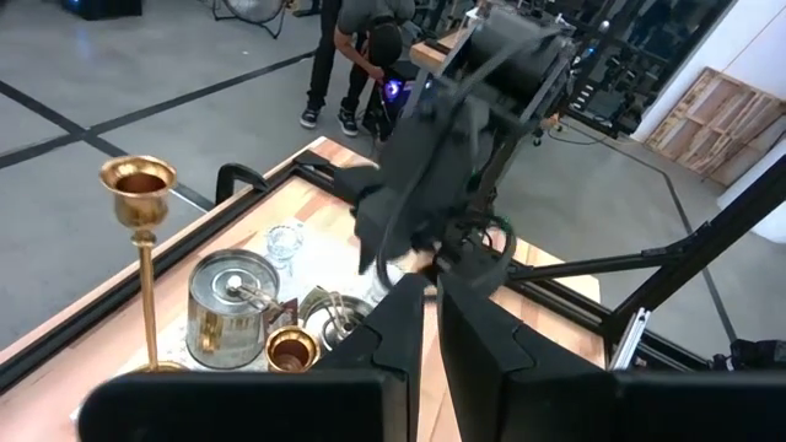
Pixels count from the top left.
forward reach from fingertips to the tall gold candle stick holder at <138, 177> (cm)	10.2
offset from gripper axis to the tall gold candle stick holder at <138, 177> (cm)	14.3 to the left, 0.9 up
